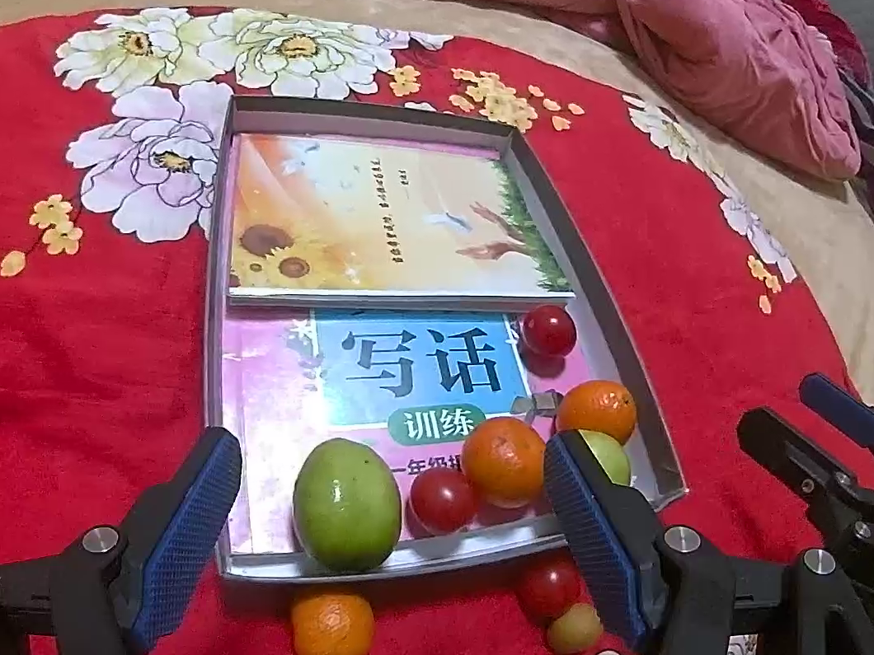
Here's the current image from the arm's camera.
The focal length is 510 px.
Question: To crop the red tomato at (443, 499) out of the photo while keeping the sunflower book, which edge should you trim from: bottom or top?
[a] top
[b] bottom
Answer: [b]

Question: With a gradient filter shading the upper part of the frame, which of the sunflower book or the red tomato at (443, 499) receives heavier shading?
[a] the sunflower book
[b] the red tomato
Answer: [a]

